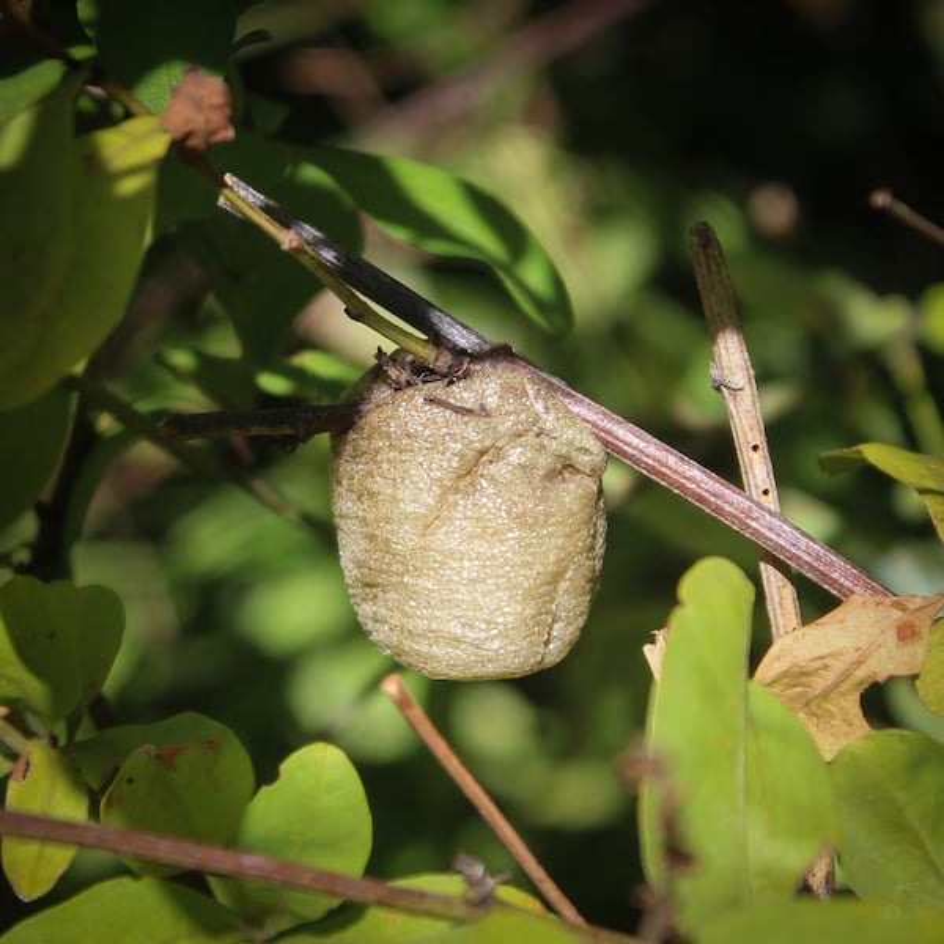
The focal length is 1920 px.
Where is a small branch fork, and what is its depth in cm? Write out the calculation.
Location: (743, 413)
Edges: (702, 224), (790, 630)
Apparent size = √((790 − 702)² + (630 − 224)²) = 415 px
Real size ≈ 4.0 cm
Distance = focal length × real size ÷ apparent size = 1920 × 4.0 ÷ 415 = 18.5 cm
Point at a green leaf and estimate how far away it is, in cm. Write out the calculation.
Location: (726, 763)
Edges: (707, 559), (738, 905)
Apparent size = √((738 − 707)² + (905 − 559)²) = 347 px
Real size ≈ 2.7 cm
Distance = focal length × real size ÷ apparent size = 1920 × 2.7 ÷ 347 = 14.9 cm
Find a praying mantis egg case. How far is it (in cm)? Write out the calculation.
Location: (468, 523)
Edges: (446, 384), (496, 677)
Apparent size = √((496 − 446)² + (677 − 384)²) = 297 px
Real size ≈ 2.6 cm
Distance = focal length × real size ÷ apparent size = 1920 × 2.6 ÷ 297 = 16.8 cm
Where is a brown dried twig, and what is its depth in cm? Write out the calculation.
Location: (482, 800)
Edges: (387, 677), (579, 925)
Apparent size = √((579 − 387)² + (925 − 677)²) = 314 px
Real size ≈ 2.7 cm
Distance = focal length × real size ÷ apparent size = 1920 × 2.7 ÷ 314 = 16.5 cm
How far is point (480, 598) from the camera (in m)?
0.170
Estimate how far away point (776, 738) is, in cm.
15.3
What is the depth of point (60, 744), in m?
0.176
